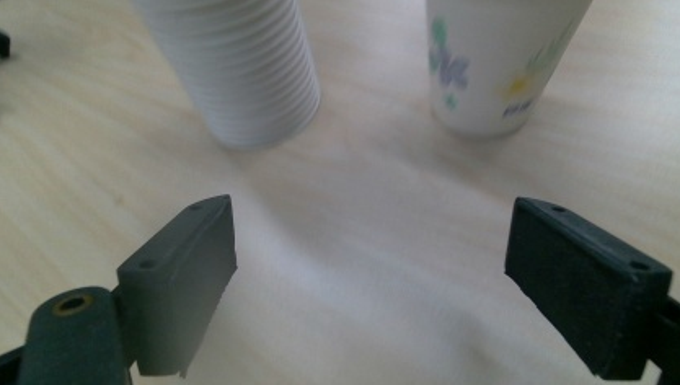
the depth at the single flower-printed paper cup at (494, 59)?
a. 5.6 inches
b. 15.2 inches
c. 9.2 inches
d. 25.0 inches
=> a
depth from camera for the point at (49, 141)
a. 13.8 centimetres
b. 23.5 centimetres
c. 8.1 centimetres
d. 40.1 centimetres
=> b
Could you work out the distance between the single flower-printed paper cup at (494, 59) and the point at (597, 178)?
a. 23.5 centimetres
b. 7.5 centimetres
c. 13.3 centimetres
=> b
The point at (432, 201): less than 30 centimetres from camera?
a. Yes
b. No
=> a
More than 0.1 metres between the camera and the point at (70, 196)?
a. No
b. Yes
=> b
